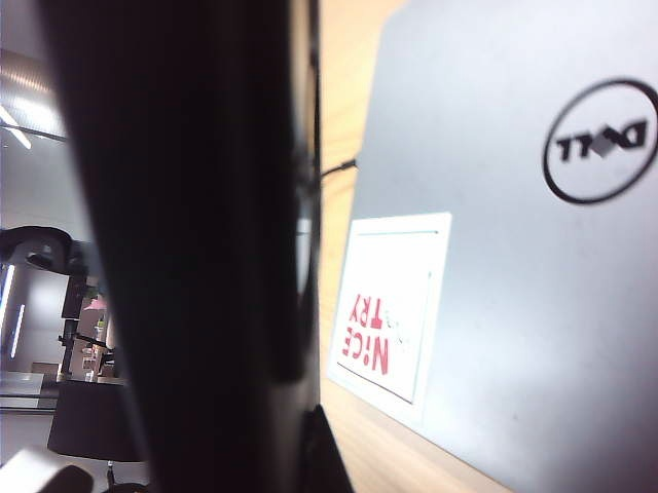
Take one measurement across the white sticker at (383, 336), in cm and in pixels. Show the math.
Actual size ≈ 9.4 cm
Edges: (373, 404), (401, 216)
Apparent size = √((401 − 373)² + (404 − 216)²) = 190 px
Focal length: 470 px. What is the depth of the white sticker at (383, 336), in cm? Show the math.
Distance = focal length × actual size / apparent size = 470 × 9.4 / 190 = 23.3 cm
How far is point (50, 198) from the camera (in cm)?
421.8
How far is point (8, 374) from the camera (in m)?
4.11
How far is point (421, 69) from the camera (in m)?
0.25
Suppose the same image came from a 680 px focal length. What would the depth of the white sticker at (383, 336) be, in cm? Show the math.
Distance = focal length × actual size / apparent size = 680 × 9.4 / 190 = 33.6 cm
